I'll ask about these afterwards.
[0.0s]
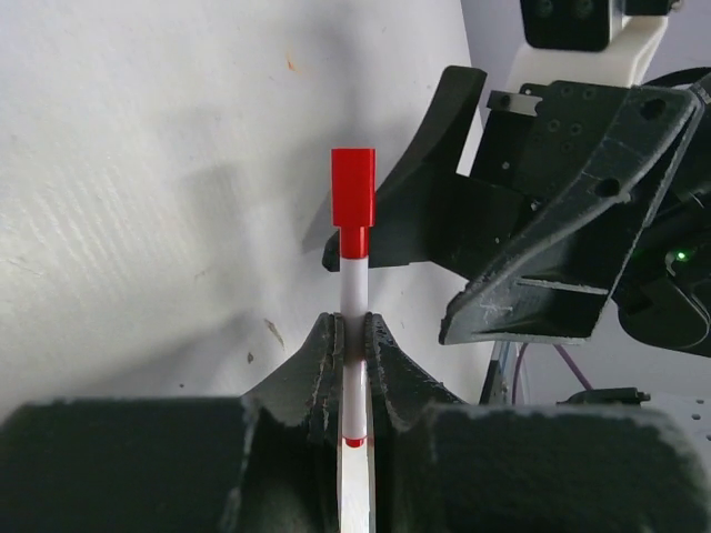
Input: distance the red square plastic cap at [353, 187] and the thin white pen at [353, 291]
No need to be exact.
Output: about 3 centimetres
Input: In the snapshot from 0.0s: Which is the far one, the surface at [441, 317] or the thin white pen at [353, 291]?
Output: the surface at [441, 317]
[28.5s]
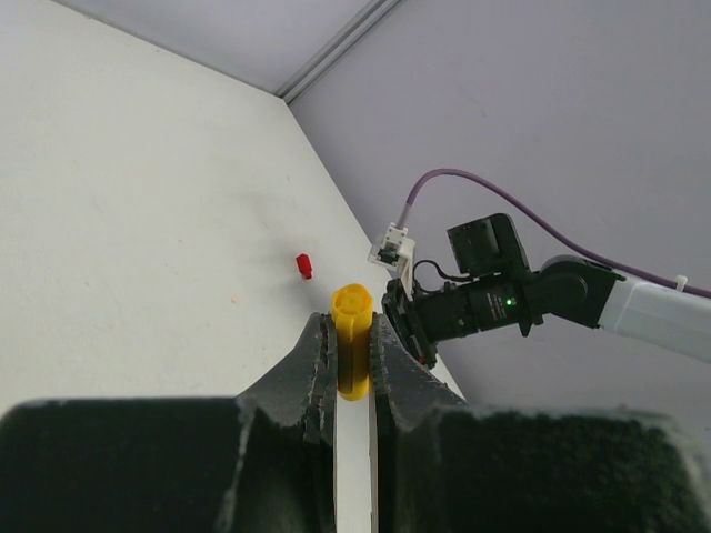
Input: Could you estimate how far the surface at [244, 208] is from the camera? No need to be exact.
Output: about 54 centimetres
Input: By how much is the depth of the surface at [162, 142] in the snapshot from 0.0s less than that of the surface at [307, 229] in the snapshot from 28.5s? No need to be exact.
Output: 51 centimetres
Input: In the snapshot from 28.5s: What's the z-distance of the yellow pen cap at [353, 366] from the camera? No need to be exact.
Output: about 13 centimetres
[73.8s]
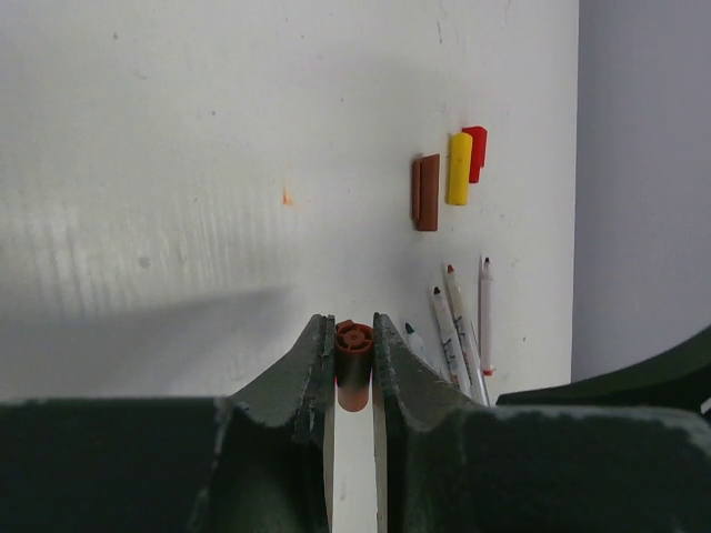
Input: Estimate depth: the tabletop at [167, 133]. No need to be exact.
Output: about 13 centimetres
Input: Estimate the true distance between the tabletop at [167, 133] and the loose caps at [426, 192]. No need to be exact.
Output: about 14 centimetres
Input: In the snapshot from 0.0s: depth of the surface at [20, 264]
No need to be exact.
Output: about 10 centimetres
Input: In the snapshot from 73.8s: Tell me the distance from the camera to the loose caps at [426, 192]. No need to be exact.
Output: about 23 centimetres
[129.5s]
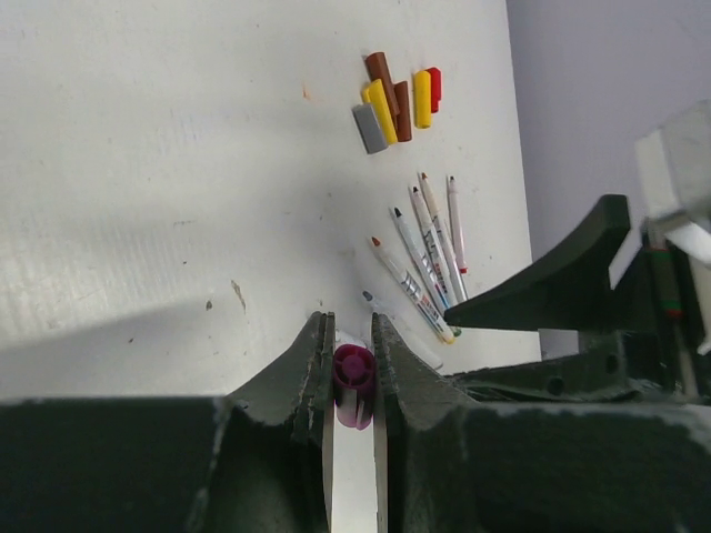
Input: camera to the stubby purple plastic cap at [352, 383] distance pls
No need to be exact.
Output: about 12 centimetres
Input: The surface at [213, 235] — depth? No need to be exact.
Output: about 19 centimetres
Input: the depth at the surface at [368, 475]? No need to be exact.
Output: about 27 centimetres
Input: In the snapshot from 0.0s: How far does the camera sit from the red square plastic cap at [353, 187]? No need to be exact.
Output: about 13 centimetres
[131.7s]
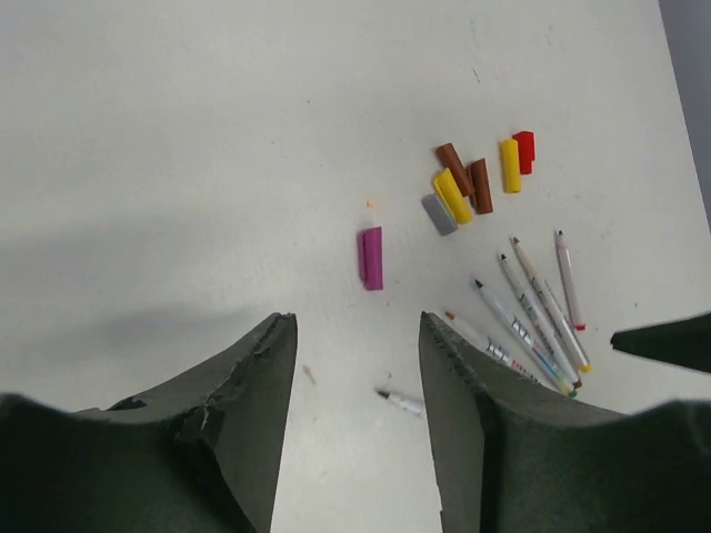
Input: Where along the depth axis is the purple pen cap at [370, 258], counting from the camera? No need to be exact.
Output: about 28 centimetres
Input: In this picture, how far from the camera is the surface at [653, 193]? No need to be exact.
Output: about 44 centimetres
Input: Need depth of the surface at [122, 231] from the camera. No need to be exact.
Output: about 23 centimetres
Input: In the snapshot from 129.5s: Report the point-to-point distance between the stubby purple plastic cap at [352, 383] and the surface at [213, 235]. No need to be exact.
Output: about 11 centimetres
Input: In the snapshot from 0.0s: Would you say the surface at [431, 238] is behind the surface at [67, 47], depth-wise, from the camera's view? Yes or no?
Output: yes
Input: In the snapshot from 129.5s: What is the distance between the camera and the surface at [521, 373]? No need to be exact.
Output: about 21 centimetres
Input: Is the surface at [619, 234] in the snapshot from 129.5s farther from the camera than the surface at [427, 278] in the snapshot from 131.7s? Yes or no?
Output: no
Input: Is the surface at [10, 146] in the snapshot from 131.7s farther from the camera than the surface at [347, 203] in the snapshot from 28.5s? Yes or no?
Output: no
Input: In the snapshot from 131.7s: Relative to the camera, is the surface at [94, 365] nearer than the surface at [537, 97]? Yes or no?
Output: yes
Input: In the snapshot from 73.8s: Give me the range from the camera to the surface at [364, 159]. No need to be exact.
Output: about 20 centimetres
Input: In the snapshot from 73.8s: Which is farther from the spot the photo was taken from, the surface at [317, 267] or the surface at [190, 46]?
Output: the surface at [317, 267]
